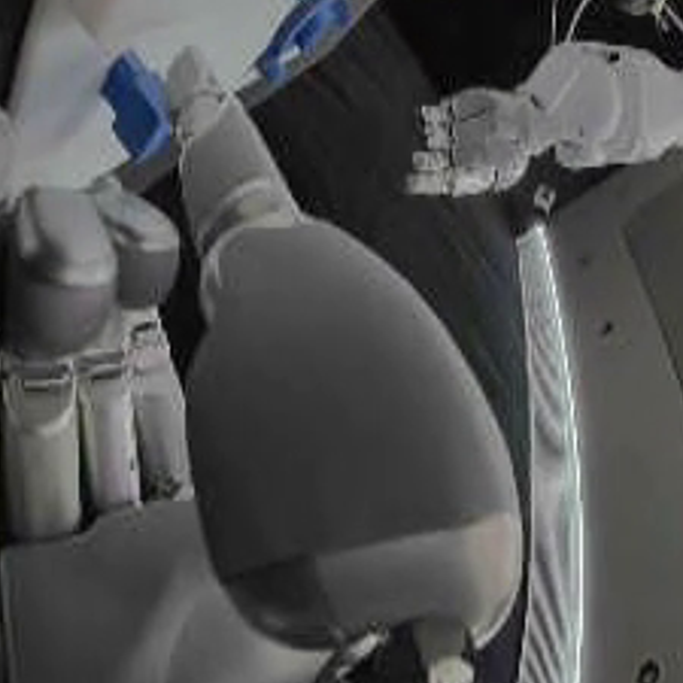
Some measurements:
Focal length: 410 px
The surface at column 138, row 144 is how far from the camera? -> roughly 4.3 in
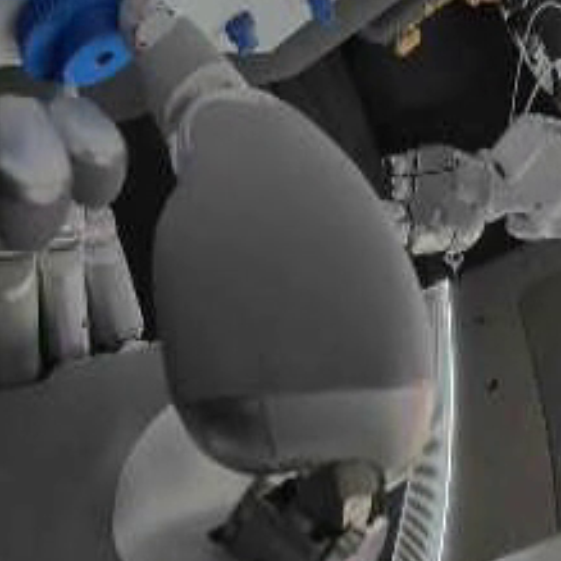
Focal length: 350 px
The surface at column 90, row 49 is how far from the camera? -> roughly 3.7 in
